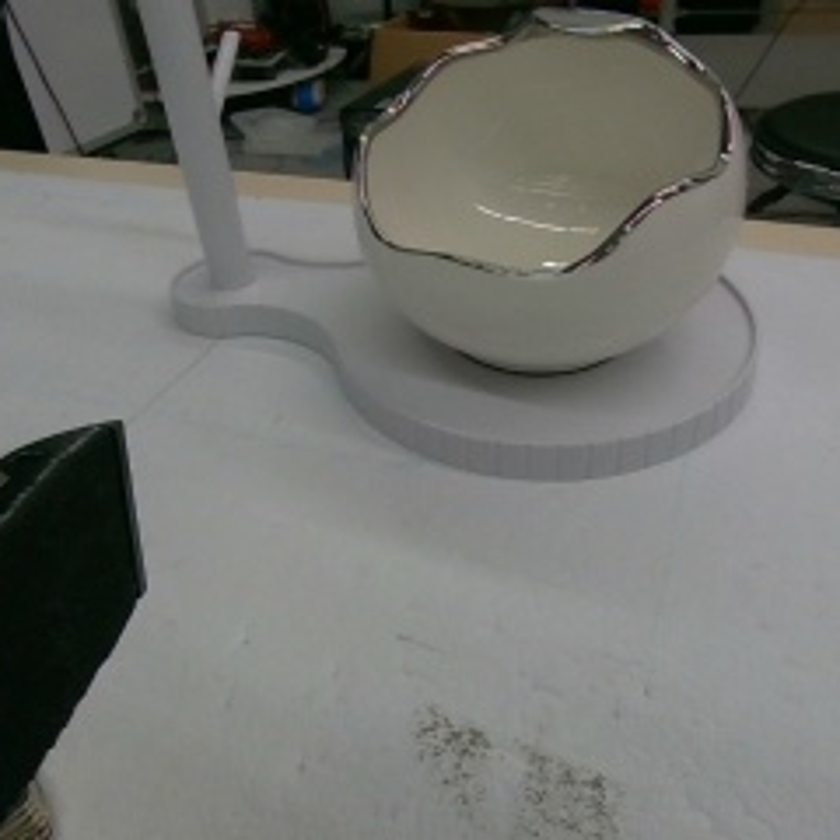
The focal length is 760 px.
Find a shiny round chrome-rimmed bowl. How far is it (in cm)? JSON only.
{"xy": [554, 173], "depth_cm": 31.0}
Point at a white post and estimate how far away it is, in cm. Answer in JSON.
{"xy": [201, 180], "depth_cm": 32.2}
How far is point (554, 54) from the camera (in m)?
0.275
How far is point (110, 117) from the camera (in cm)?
262.5
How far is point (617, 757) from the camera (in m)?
0.180
